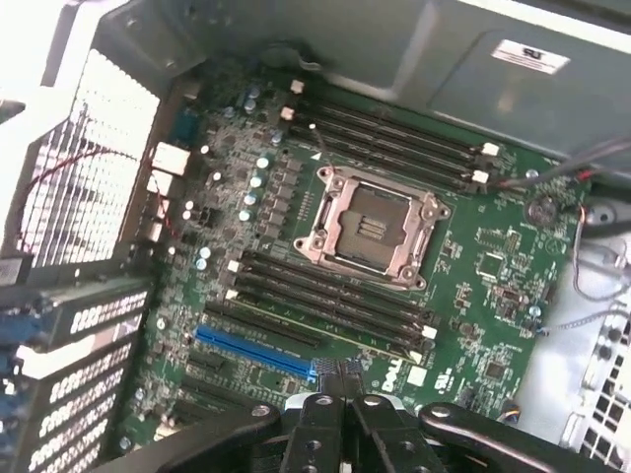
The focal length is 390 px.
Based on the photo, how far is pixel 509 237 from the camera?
0.287m

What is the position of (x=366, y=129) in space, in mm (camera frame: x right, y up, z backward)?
(38, 82, -285)

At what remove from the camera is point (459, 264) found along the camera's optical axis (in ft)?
0.948

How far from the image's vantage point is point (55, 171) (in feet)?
0.606

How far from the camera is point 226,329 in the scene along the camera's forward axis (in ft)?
0.979

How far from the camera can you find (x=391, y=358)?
0.962 ft

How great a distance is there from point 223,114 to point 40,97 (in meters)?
0.145

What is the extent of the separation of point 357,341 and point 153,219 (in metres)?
0.177

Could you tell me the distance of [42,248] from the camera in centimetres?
19.3

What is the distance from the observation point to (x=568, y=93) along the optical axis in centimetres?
19.9

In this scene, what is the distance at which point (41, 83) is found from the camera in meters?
0.163

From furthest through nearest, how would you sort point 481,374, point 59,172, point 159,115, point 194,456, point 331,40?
point 481,374 > point 159,115 > point 331,40 > point 59,172 > point 194,456

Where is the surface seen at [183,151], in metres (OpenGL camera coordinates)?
(-0.090, 0.062, -0.267)

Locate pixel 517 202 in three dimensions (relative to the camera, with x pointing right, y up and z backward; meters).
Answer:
(0.150, 0.029, -0.286)

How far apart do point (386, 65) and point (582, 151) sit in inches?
5.84

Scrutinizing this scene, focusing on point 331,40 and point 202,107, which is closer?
point 331,40

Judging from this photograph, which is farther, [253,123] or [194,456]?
[253,123]

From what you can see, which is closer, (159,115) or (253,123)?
(159,115)

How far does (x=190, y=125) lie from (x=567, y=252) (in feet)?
0.975

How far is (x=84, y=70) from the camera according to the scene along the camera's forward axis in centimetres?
16.4

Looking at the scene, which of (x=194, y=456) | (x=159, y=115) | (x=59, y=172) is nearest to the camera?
(x=194, y=456)

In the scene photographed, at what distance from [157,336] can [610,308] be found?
13.83 inches

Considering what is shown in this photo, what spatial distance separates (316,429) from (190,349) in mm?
238
